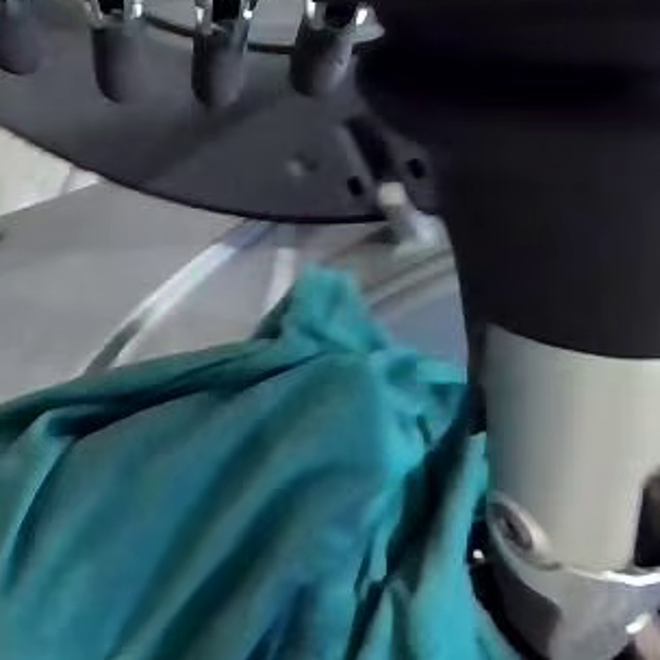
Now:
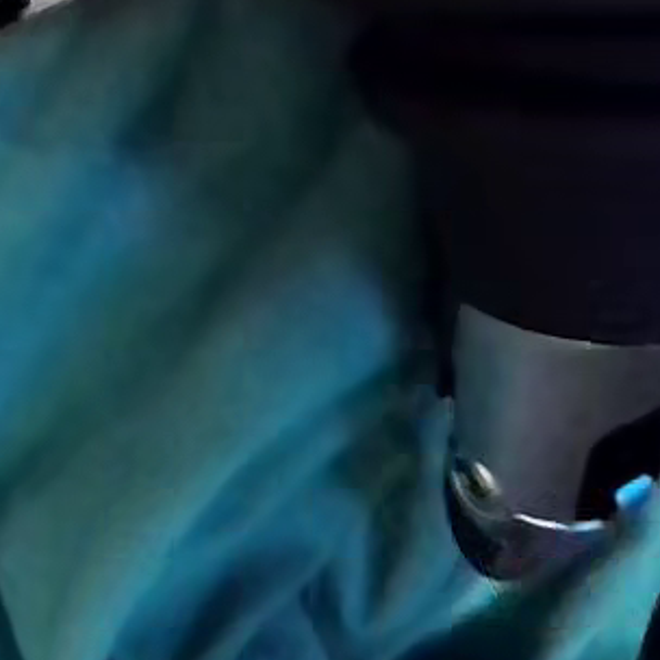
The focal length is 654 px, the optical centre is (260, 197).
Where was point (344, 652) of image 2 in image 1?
out of view
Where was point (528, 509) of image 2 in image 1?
on the gripper
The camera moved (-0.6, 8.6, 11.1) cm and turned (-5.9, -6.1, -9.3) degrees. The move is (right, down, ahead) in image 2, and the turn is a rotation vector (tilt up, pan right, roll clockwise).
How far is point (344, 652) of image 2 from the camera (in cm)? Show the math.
In image 1: out of view, so can't triangulate
Depth ≈ 9.6 cm
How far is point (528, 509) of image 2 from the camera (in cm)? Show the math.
In image 1: it moves with the camera, so can't triangulate
Depth ≈ 8.2 cm
